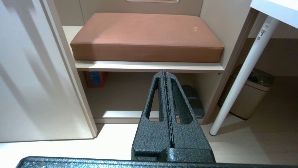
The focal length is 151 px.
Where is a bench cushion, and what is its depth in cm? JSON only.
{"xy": [147, 35], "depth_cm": 72.7}
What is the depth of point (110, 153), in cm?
82.2
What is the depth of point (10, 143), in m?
0.83
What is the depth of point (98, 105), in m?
0.98
